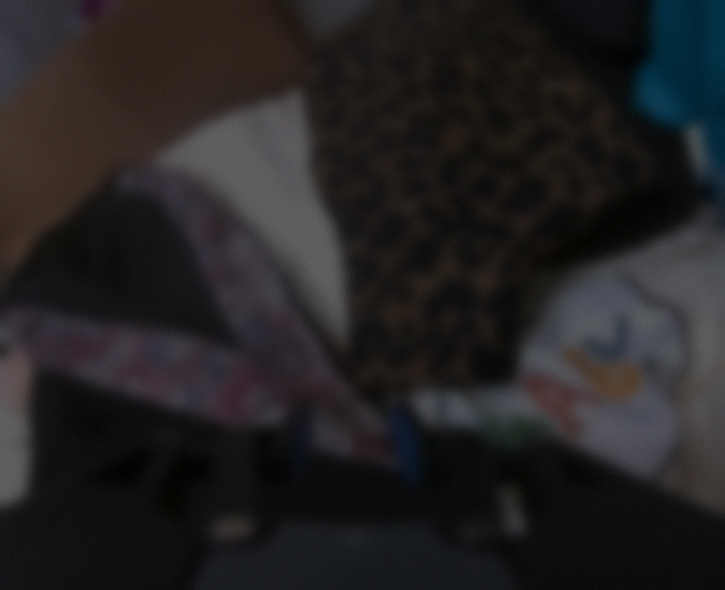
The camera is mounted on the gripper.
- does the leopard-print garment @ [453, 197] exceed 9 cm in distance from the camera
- yes
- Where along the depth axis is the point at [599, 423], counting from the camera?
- 17.7 cm
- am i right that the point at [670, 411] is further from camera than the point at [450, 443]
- yes
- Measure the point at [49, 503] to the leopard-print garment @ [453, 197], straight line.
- 21.8 cm
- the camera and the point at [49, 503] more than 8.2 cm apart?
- no
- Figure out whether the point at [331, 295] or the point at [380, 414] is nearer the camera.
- the point at [380, 414]
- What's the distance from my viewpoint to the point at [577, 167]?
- 19.8 cm
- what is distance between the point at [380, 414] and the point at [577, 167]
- 17.2 cm
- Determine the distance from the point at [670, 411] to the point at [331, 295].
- 21.2 cm
